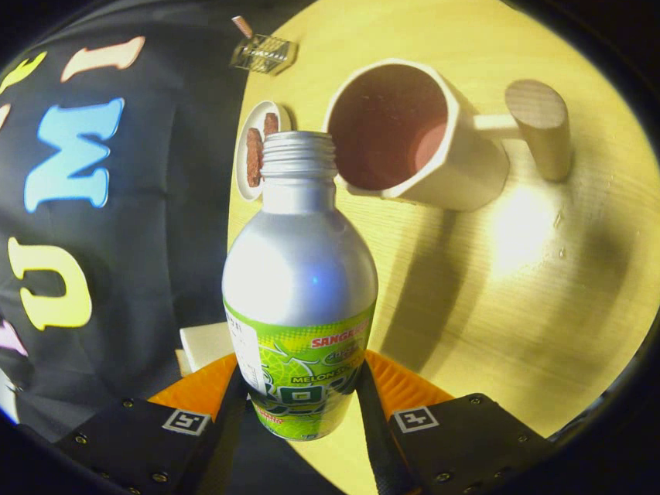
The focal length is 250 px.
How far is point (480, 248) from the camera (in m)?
0.16
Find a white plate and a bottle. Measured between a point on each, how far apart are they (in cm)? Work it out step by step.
White plate: pixel (265, 107), depth: about 39.6 cm
Bottle: pixel (299, 273), depth: about 7.9 cm
Offset in the image plane: about 32.8 cm
Depth offset = 39.6 - 7.9 = 31.7 cm
Distance = sqrt(offset in the image plane^2 + depth offset^2) = sqrt(32.8^2 + 31.7^2) = 45.6 cm
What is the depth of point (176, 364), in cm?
69.7
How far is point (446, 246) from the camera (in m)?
0.18
